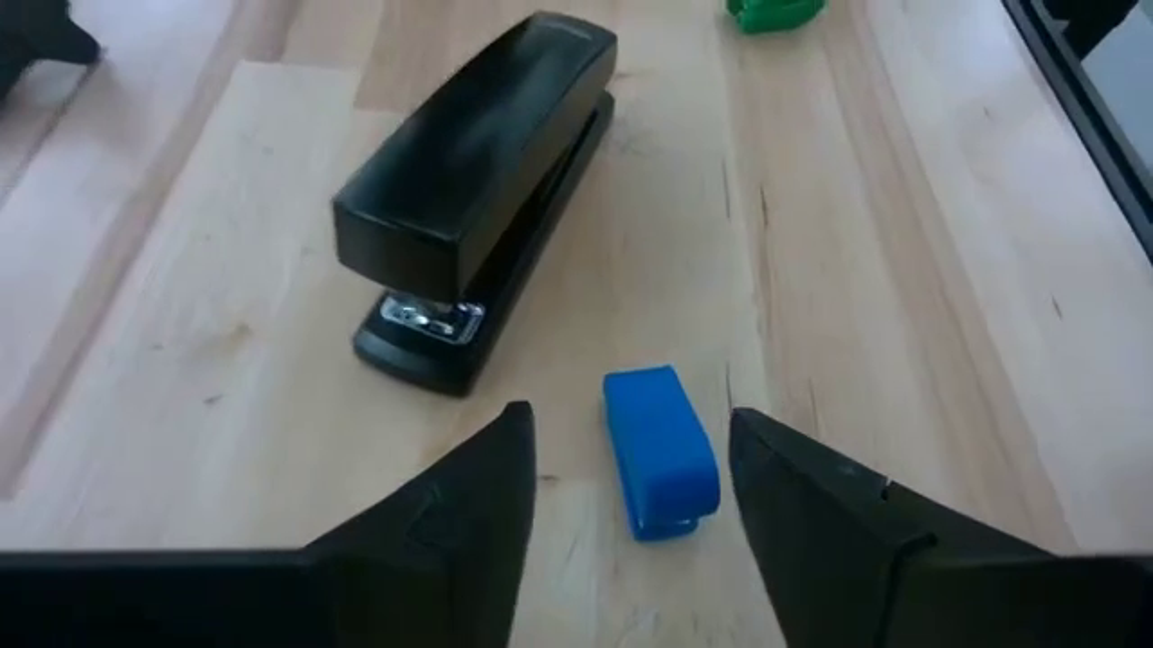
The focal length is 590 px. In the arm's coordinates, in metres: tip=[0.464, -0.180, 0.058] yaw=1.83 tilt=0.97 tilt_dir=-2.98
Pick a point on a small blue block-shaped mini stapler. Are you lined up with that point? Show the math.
Small blue block-shaped mini stapler: pixel (658, 449)
Where the gripper would land if it went straight down: (602, 497)
Gap right in the picture ≈ 0.008 m
Gap up in the picture ≈ 0.004 m
Picture right, in the arm's axes = (cos(yaw), sin(yaw)) = (cos(1.83), sin(1.83)) = (-0.256, 0.967)
Picture up, in the arm's axes = (-sin(yaw), cos(yaw)) = (-0.967, -0.256)
Move = gap right · picture right + gap up · picture up = 0.008 · (-0.256, 0.967) + 0.004 · (-0.967, -0.256) = (-0.006, 0.007) m
New position = tip + move = (0.464, -0.180) + (-0.006, 0.007) = (0.458, -0.173) m
Length of the move = √((-0.006)² + 0.007²) = 0.009 m
Lined up (within 0.02 m)? 0.009 < 0.02, so yes
